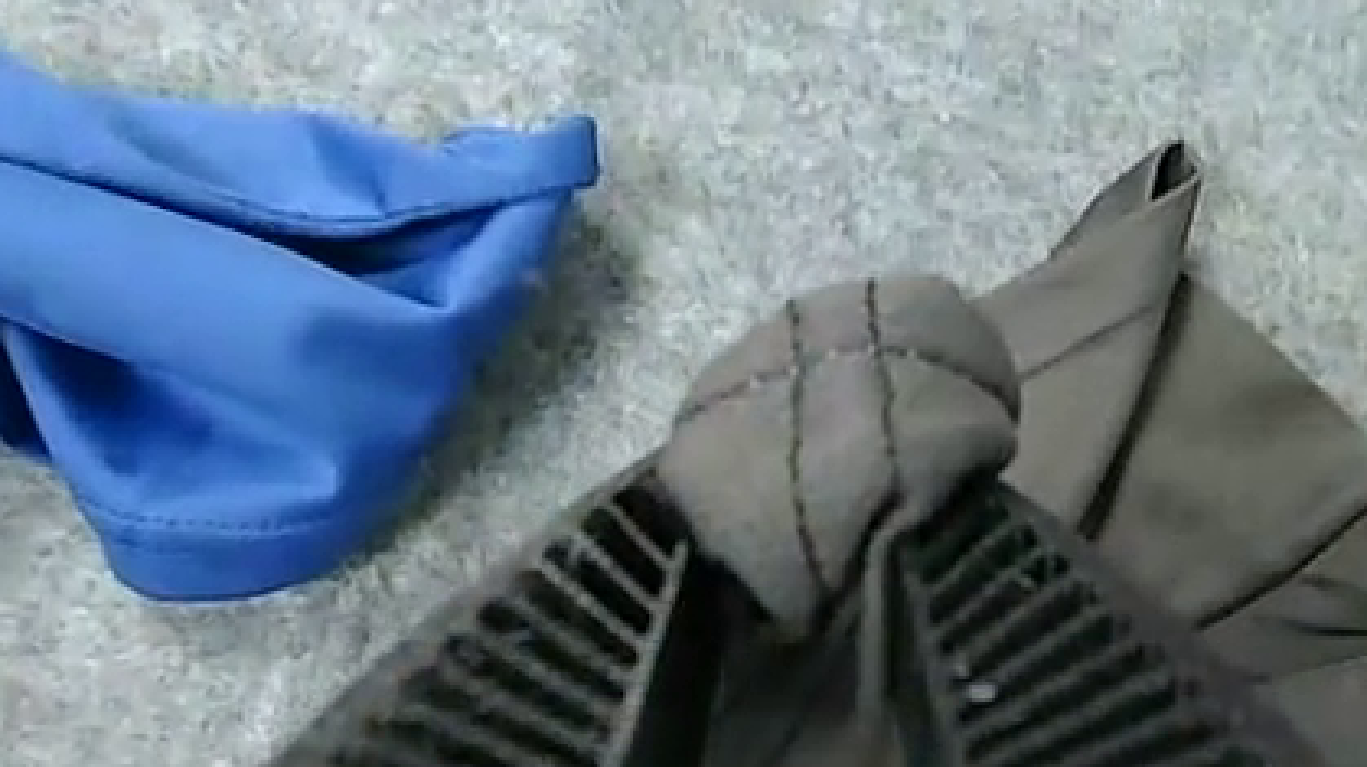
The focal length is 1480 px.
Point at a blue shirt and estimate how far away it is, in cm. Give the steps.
Location: (190, 321)
Edges: (162, 599), (230, 108)
Size in pixels = √((230 − 162)² + (599 − 108)²) = 496 px
Actual size ≈ 8.6 cm
Distance = focal length × actual size / size in pixels = 1480 × 8.6 / 496 = 25.7 cm
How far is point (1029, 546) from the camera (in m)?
0.11
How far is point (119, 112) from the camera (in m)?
0.26
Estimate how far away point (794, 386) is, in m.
0.12
